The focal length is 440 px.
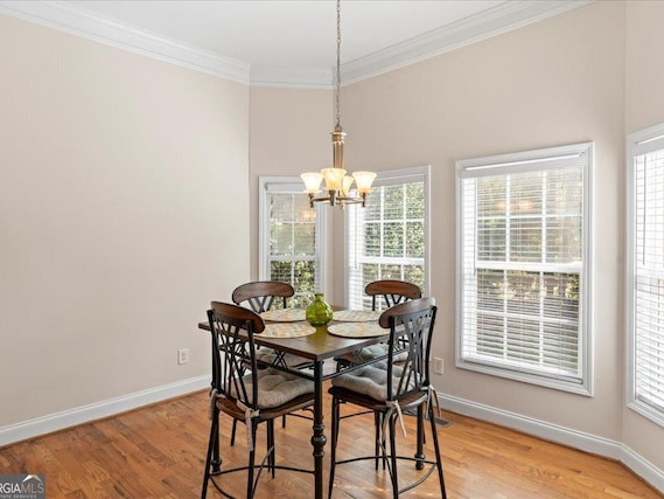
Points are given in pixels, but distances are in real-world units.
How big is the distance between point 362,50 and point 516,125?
1606mm

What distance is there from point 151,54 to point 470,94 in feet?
8.80

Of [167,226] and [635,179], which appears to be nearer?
[635,179]

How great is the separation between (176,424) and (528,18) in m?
3.96

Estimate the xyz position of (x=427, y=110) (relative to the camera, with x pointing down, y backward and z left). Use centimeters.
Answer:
(-118, -369, -81)

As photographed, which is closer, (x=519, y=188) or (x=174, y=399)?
(x=519, y=188)

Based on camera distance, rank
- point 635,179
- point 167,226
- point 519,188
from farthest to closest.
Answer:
point 167,226
point 519,188
point 635,179

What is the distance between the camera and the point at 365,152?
418cm

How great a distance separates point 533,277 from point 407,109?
5.86ft

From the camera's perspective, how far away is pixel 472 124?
3396mm

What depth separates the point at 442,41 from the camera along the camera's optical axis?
354 cm

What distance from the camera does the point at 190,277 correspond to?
404cm

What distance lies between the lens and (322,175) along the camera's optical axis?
253cm

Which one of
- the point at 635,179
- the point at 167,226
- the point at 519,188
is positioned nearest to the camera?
the point at 635,179

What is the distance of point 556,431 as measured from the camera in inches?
117

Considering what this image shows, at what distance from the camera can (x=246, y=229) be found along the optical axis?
443cm

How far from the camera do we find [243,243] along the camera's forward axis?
173 inches

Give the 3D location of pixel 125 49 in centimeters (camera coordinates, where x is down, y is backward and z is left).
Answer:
(-163, -362, 168)

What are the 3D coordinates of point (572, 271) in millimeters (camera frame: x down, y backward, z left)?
(149, -2906, -1620)

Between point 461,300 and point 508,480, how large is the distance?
133cm

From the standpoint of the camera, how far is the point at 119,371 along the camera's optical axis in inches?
143

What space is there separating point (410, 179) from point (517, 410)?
2.02 m

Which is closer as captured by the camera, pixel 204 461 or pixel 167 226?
pixel 204 461
